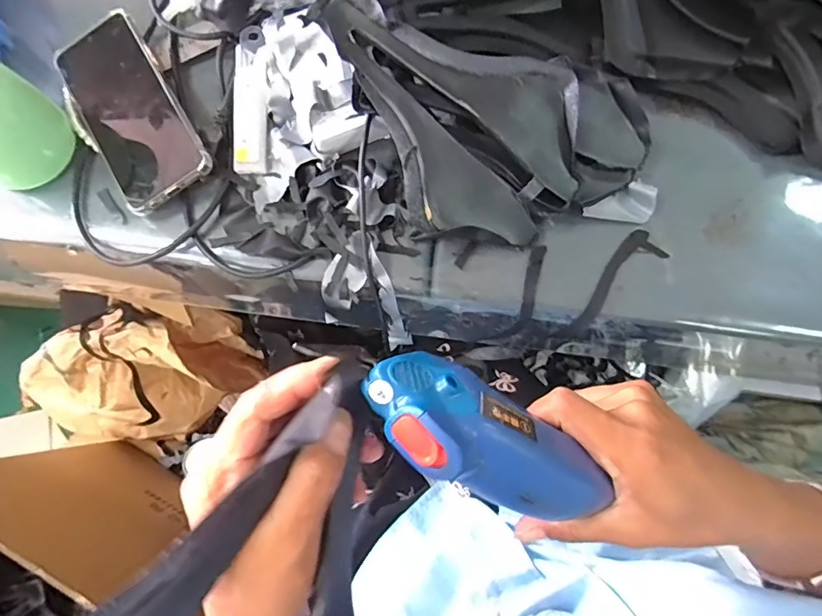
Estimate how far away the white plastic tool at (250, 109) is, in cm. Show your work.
Edges: (248, 51), (247, 174)
Actual size parallel to the image plane ≈ 10.3 cm
Apparent size = √((248 - 247)² + (174 - 51)²) = 123 px
Focal length ≈ 500 px
Depth = focal length · actual size / apparent size = 500 · 10.3 / 123 = 41.9 cm
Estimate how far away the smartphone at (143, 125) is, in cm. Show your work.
Edges: (80, 36), (173, 196)
Actual size parallel to the image plane ≈ 15.1 cm
Apparent size = √((173 - 80)² + (196 - 36)²) = 185 px
Depth = focal length · actual size / apparent size = 500 · 15.1 / 185 = 40.8 cm
